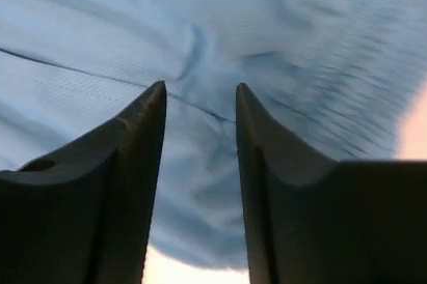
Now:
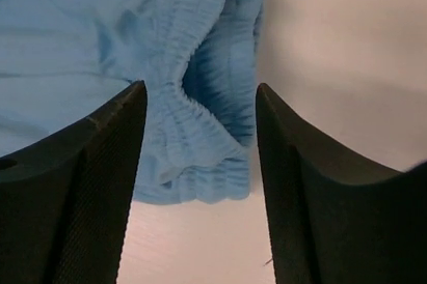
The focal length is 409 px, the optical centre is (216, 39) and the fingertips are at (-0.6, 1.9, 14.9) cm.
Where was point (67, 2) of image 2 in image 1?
out of view
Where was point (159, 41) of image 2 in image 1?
[300, 100]
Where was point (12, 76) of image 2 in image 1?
[47, 61]
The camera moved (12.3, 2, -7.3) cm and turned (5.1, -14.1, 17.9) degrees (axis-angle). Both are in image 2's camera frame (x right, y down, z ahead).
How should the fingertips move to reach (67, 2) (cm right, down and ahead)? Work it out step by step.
Match in image 1: out of view, so can't triangulate
Depth ≈ 27.8 cm
Right of the camera = (x - centre x) · depth / focal length = (67 - 216) · 27.8 / 409 = -10.1 cm
Down from the camera = (y - centre y) · depth / focal length = (2 - 39) · 27.8 / 409 = -2.5 cm
Offset = (right, down, depth) - fingertips = (-10.1, -2.5, 27.8) - (-0.6, 1.9, 14.9) = (-9.5, -4.4, 12.9) cm
Would the fingertips close on that exact spot? no
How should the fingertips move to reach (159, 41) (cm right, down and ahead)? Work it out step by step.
Match in image 1: (300, 100)
Lens distortion: small
Without the rotation = (300, 100) rotated by (-5.1, 14.1, -17.9) degrees = (437, 96)
Disparity in x = 437 - 159 = 278 px
Pixels from centre = 437 - 216 = 221 px
Depth = (focal length · move right - pixels from centre · move ahead) / disparity = (409 · 12.3 - 221 · (-7.3)) / 278 = (5030.7 - (-1613.3)) / 278 = 6644 / 278 = 23.9 cm
Right of the camera = (x - centre x) · depth / focal length = (159 - 216) · 23.9 / 409 = -3.3 cm
Down from the camera = (y - centre y) · depth / focal length = (41 - 39) · 23.9 / 409 = 0.1 cm
Offset = (right, down, depth) - fingertips = (-3.3, 0.1, 23.9) - (-0.6, 1.9, 14.9) = (-2.7, -1.8, 9.0) cm
Would the fingertips close on that exact spot? no
